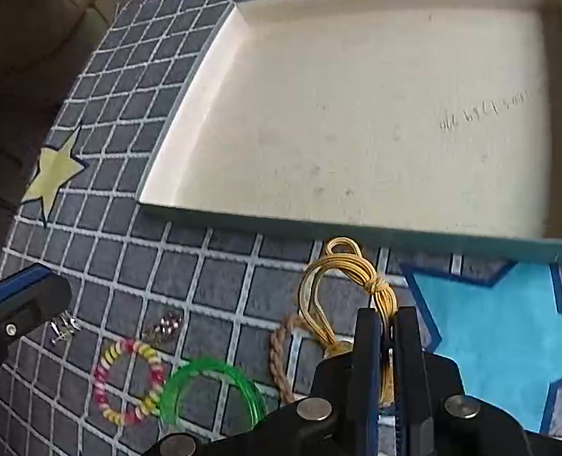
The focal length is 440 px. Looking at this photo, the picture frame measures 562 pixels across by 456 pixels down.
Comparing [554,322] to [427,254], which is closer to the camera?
[554,322]

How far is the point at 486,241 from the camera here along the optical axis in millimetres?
196

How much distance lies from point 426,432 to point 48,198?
0.470 meters

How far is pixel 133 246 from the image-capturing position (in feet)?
1.129

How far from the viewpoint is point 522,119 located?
236 mm

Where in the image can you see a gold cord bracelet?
(354,271)

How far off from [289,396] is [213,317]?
0.249 feet

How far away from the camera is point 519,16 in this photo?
0.266m

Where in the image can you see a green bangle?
[212, 392]

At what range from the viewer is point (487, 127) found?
0.802 ft

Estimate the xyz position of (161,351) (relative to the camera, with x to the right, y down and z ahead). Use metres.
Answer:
(-0.086, 0.085, 0.294)

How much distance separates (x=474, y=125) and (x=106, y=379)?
0.321 m

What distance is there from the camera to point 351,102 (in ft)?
0.975

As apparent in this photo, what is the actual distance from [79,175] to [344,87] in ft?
0.944

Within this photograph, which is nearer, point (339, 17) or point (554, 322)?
point (554, 322)

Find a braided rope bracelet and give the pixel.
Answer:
(283, 353)

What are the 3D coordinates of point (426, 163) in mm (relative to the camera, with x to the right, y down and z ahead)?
(87, -39, 254)

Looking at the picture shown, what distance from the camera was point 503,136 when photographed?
0.238 meters

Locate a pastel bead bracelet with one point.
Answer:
(129, 382)

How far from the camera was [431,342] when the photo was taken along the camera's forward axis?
8.59 inches
